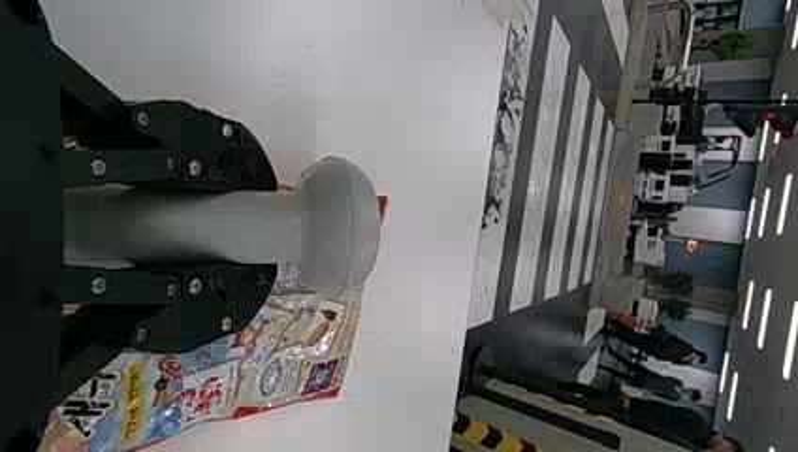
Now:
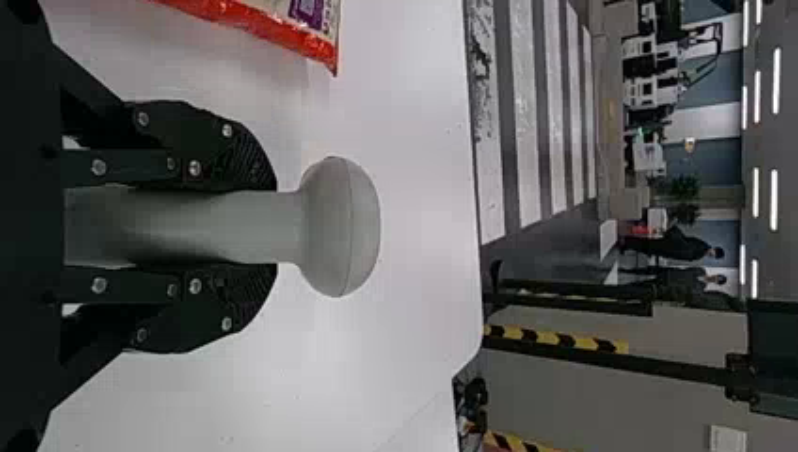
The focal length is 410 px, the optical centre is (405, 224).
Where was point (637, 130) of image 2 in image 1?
[642, 222]
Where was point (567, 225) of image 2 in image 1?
[556, 309]
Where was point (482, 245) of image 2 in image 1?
[469, 329]
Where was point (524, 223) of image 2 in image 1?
[513, 307]
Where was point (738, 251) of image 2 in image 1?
[722, 358]
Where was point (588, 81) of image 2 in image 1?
[603, 171]
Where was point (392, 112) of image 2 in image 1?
[389, 367]
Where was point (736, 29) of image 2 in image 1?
[754, 144]
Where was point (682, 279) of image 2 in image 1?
[659, 385]
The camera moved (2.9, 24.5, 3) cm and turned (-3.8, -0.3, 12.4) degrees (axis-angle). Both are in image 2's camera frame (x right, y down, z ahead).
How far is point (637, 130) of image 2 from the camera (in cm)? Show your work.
In image 1: (642, 222)
Lens distortion: small
Corrected for the turn = (642, 222) rotated by (3.8, 0.3, -12.4) degrees = (637, 143)
Disparity in y = 143 - 130 = 13 px
Pixels from centre = 143 - 224 = -81 px
Depth = (focal length × move down - pixels from centre × move ahead) / disparity = (410 × 24.5 - (-81) × 3) / 13 = (10045 - (-243)) / 13 = 10288 / 13 = 791.4 cm
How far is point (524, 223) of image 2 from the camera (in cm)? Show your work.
In image 1: (513, 307)
Lens distortion: small
Corrected for the turn = (513, 307) rotated by (3.8, 0.3, -12.4) degrees = (527, 254)
Disparity in y = 254 - 223 = 31 px
Pixels from centre = 254 - 224 = 30 px
Depth = (focal length × move down - pixels from centre × move ahead) / disparity = (410 × 24.5 - 30 × 3) / 31 = (10045 - 90) / 31 = 9955 / 31 = 321.1 cm
